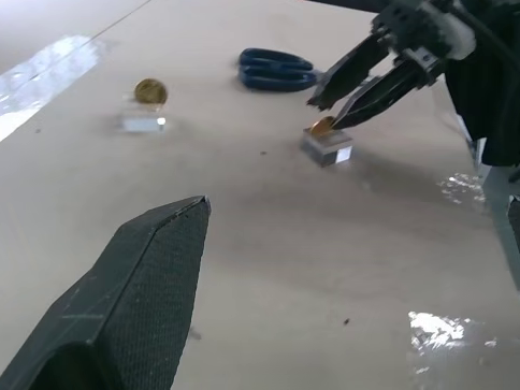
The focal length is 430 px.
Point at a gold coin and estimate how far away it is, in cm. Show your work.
Position in the image: (149, 92)
Opposite edges: (134, 91), (165, 91)
Apparent span = 165 - 134 = 31 px
Physical span ~ 2.3 cm
Depth = focal length * physical span / apparent span = 430 * 2.3 / 31 = 31.9 cm
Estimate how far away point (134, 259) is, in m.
0.067
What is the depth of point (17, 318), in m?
0.183
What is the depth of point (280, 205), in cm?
27.0
